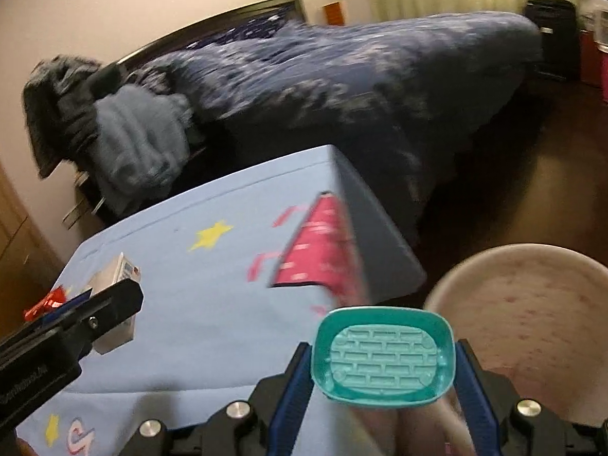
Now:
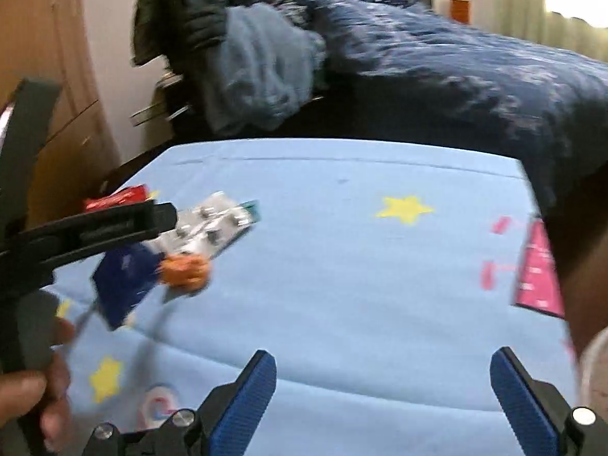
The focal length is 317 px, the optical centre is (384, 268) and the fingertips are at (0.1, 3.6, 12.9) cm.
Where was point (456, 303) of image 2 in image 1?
[226, 301]
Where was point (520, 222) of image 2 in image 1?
[304, 205]
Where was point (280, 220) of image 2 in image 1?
[137, 277]
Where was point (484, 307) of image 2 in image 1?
[246, 297]
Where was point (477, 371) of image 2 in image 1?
[232, 354]
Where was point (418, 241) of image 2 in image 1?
[215, 258]
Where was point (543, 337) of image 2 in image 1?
[291, 308]
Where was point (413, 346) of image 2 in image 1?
[194, 345]
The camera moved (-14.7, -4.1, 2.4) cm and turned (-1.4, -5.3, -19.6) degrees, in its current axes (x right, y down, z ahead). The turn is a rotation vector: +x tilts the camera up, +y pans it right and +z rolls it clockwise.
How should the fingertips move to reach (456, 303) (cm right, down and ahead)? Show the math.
In image 1: (226, 301)
Lens distortion: too large to triangulate
Estimated depth: about 20.3 cm
Right of the camera = (x - centre x) * depth / focal length = (456 - 384) * 20.3 / 317 = 4.6 cm
Down from the camera = (y - centre y) * depth / focal length = (303 - 268) * 20.3 / 317 = 2.2 cm
From the fingertips = (right, down, depth) - fingertips = (4.6, 2.2, 20.3) - (0.1, 3.6, 12.9) = (4.5, -1.4, 7.4) cm
Would closing now pinch that exact spot? no
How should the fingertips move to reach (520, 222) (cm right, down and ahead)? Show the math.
In image 1: (304, 205)
Lens distortion: too large to triangulate
Estimated depth: about 26.6 cm
Right of the camera: about 12.2 cm
Down from the camera: about -4.1 cm
From the fingertips = (right, down, depth) - fingertips = (12.2, -4.1, 26.6) - (0.1, 3.6, 12.9) = (12.1, -7.7, 13.7) cm
Would closing now pinch that exact spot? no
